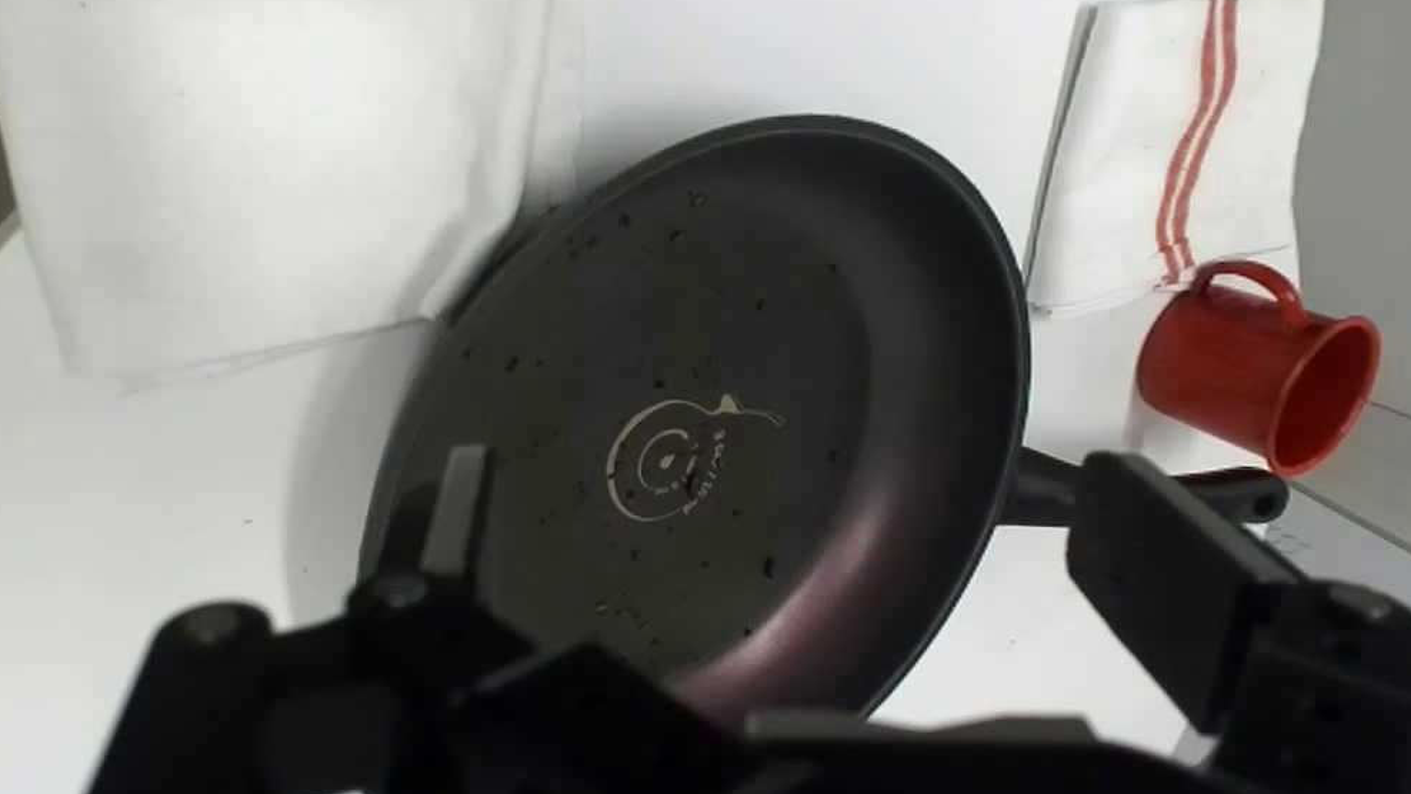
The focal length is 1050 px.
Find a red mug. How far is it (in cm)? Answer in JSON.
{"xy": [1253, 369], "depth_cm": 55.2}
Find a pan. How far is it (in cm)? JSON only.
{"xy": [727, 369], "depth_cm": 44.3}
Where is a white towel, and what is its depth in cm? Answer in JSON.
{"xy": [1171, 183], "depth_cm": 52.5}
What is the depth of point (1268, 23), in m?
0.510
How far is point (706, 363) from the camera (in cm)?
43.5
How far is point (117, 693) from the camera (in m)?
0.374
